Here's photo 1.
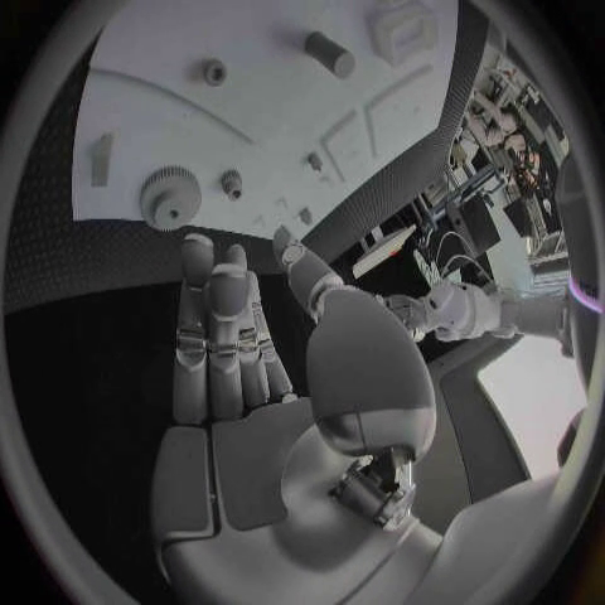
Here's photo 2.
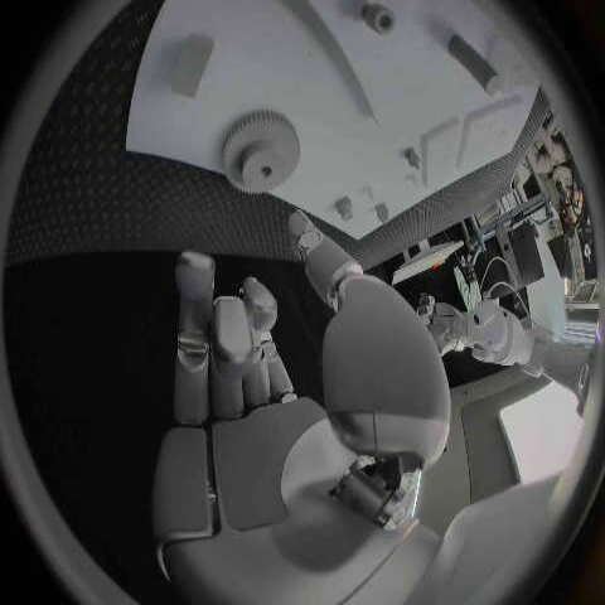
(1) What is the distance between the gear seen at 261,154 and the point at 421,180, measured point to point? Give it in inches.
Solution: 9.9 inches
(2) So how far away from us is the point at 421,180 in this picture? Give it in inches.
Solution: 7.9 inches
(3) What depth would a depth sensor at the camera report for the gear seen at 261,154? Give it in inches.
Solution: 3.9 inches
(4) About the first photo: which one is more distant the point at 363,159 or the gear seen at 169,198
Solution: the point at 363,159
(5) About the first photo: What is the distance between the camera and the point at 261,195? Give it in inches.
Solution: 8.1 inches
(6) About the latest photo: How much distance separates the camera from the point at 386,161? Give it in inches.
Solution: 6.2 inches
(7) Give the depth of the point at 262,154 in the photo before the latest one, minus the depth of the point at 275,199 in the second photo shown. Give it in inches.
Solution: -1.2 inches
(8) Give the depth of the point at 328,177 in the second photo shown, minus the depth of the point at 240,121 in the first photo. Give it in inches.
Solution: 2.4 inches
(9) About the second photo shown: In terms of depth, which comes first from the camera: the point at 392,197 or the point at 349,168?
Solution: the point at 349,168
